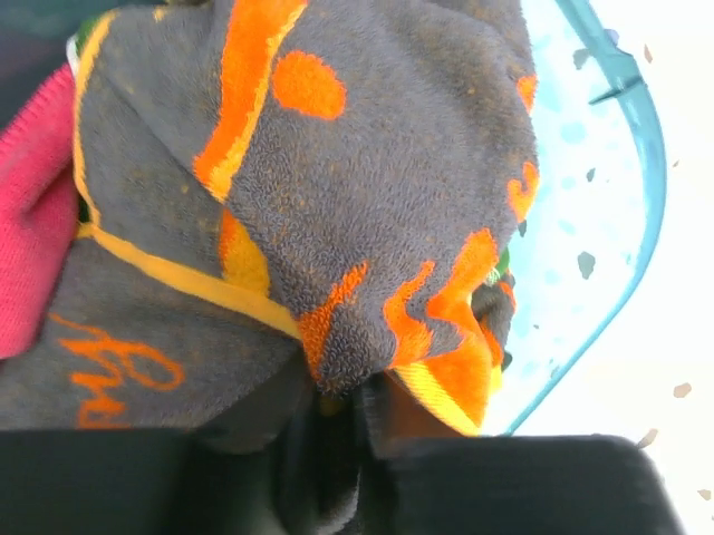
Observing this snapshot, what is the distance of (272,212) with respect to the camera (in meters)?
0.11

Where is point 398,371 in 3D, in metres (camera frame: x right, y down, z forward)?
(0.009, 0.027, 0.115)

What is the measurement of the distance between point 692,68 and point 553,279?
0.572 ft

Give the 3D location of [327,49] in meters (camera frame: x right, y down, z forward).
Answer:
(-0.010, -0.060, 0.116)

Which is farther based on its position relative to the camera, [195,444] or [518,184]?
[518,184]

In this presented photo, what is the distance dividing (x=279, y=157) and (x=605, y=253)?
254mm

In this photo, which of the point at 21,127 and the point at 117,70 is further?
the point at 21,127

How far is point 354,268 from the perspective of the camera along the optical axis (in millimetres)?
109

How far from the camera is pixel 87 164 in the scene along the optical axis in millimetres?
150

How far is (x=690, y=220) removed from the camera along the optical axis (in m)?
0.30

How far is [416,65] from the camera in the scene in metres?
0.12

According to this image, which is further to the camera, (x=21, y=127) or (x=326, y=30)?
(x=21, y=127)

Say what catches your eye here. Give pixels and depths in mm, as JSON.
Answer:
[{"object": "teal tub", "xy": [627, 223], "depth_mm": 291}, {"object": "orange-and-grey towel", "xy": [368, 167], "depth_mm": 115}]

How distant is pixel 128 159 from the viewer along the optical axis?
5.60 inches

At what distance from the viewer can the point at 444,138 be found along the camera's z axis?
123 millimetres

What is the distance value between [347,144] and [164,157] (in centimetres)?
6.3

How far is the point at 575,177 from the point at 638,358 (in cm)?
13.8

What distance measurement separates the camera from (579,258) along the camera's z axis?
284mm
